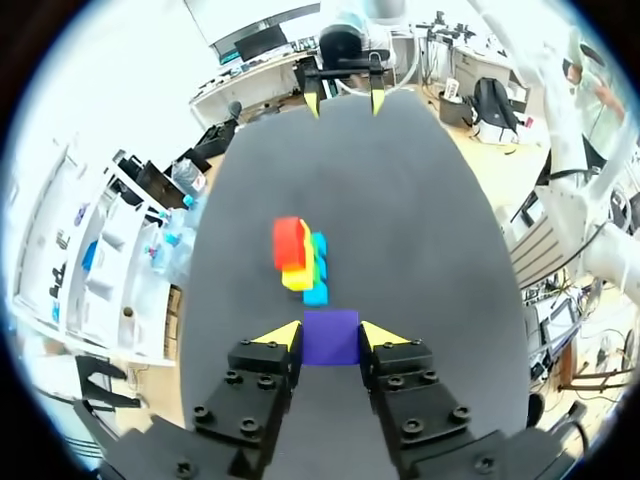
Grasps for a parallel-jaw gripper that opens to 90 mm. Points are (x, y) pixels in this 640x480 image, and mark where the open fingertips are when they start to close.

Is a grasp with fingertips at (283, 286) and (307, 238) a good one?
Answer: No

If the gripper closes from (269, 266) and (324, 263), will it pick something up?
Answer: Yes

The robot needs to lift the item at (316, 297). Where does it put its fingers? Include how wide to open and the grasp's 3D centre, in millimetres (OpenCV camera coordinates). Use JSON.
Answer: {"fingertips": [[274, 268], [316, 222]], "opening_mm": 85, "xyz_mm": [-46, 1, 280]}

